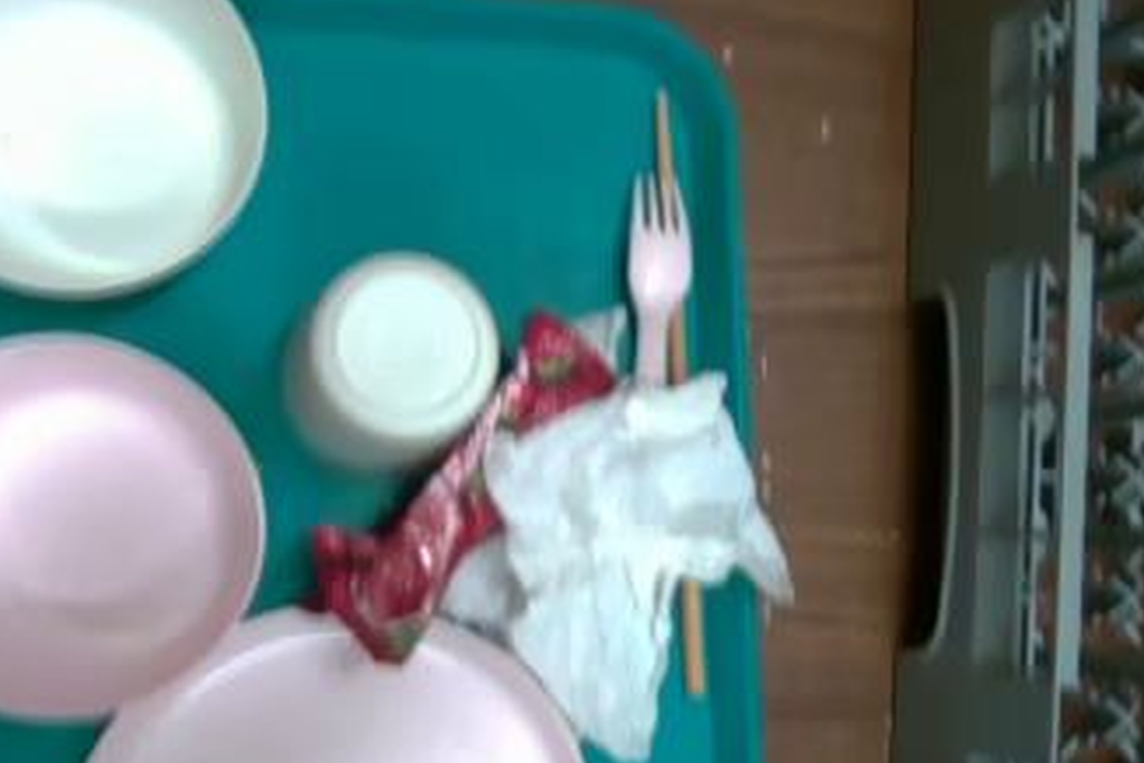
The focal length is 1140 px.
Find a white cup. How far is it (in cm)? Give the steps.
Pixel: (393, 351)
Endpoints: (323, 297), (459, 433)
Span in the image = sqrt((459 - 323)**2 + (433 - 297)**2) = 192 px
Physical span ~ 5.7 cm
Distance = focal length * physical span / span in the image = 1140 * 5.7 / 192 = 33.8 cm
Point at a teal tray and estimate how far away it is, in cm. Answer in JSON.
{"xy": [463, 103], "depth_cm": 43.2}
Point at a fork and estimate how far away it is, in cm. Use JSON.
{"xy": [659, 204], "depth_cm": 44.9}
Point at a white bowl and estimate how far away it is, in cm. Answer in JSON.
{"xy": [50, 61], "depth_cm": 38.5}
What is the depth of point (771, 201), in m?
0.474
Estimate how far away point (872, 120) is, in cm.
48.8
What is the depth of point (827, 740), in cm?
48.7
